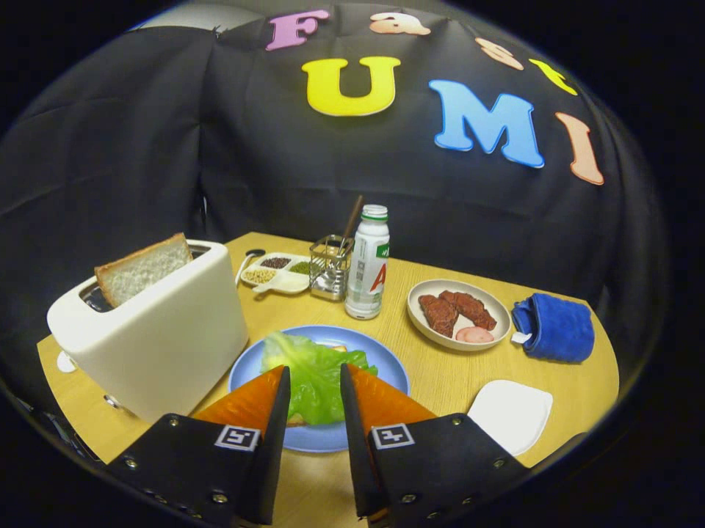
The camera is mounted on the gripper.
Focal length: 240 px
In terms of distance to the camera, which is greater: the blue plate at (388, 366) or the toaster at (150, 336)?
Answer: blue plate
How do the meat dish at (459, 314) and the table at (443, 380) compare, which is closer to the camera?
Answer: table
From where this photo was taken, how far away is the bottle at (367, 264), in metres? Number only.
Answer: 0.365
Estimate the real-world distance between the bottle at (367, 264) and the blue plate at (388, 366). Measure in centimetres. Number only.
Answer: 17.9
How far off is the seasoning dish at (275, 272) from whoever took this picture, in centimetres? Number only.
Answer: 56.6
